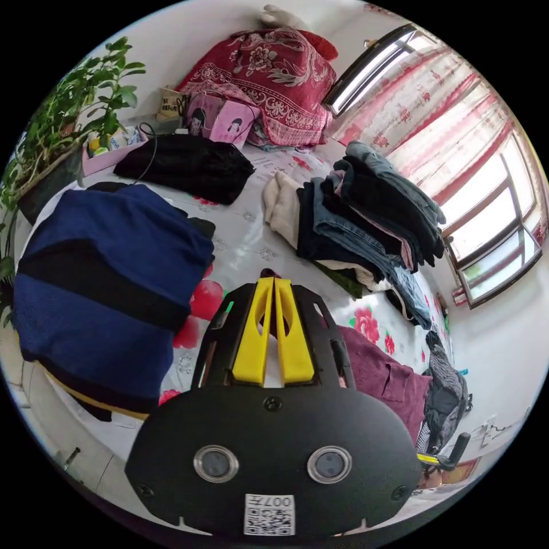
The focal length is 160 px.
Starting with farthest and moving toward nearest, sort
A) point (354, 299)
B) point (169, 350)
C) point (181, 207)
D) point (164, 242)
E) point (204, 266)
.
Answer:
point (354, 299) > point (181, 207) > point (204, 266) > point (164, 242) > point (169, 350)

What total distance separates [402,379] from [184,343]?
718 millimetres

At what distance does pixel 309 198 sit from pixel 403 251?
1.042ft

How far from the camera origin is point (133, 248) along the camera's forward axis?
16.1 centimetres

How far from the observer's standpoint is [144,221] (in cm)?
18.9

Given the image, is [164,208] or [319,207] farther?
[319,207]

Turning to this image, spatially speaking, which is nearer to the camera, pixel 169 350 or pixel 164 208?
pixel 169 350

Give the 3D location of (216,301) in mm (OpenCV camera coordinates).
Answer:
(-107, 50, 285)

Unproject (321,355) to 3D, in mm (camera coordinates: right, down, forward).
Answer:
(22, 37, 67)

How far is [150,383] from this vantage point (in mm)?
118

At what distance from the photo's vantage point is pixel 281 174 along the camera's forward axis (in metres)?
0.578

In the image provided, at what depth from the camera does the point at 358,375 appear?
0.339 meters

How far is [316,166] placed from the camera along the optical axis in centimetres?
98.2

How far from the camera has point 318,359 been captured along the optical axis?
0.215 feet

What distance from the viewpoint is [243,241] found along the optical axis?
0.379m

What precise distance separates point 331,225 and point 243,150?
620mm

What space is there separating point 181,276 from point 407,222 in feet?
1.620

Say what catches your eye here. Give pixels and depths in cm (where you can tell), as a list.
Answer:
- red pillow (268, 74)
- dress (380, 371): 38.1 cm
- plant (51, 131)
